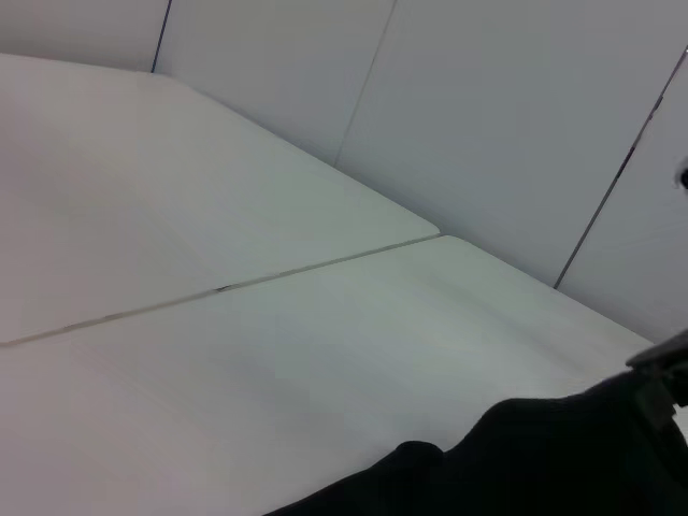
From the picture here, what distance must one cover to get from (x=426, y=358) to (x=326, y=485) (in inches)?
8.13

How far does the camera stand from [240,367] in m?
0.449

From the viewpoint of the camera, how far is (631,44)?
800 mm

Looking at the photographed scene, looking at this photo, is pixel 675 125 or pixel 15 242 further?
pixel 675 125

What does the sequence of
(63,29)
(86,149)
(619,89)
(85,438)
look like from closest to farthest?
1. (85,438)
2. (86,149)
3. (619,89)
4. (63,29)

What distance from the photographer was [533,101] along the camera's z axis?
0.867 meters

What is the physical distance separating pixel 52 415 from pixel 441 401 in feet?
0.921

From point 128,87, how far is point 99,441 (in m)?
0.745

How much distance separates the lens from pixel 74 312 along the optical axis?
1.426ft

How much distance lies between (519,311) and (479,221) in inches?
8.25

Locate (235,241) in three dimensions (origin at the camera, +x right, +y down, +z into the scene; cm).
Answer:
(-9.7, -2.0, 62.9)

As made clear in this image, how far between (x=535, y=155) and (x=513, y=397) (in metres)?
0.427

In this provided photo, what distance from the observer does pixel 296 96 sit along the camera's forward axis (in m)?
1.037

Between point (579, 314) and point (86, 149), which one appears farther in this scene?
point (579, 314)

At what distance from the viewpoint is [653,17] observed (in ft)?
2.574

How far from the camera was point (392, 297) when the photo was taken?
2.140 ft

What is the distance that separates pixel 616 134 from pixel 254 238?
483 millimetres

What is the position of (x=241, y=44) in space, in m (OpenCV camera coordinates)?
(-0.155, -0.353, 1.068)

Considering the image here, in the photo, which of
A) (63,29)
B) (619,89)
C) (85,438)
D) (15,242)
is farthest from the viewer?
(63,29)

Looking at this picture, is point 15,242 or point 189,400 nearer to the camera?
point 189,400

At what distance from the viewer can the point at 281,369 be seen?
1.525 ft

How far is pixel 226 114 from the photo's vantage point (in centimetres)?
104.7

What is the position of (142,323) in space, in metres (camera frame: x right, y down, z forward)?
(-0.134, 0.042, 0.452)
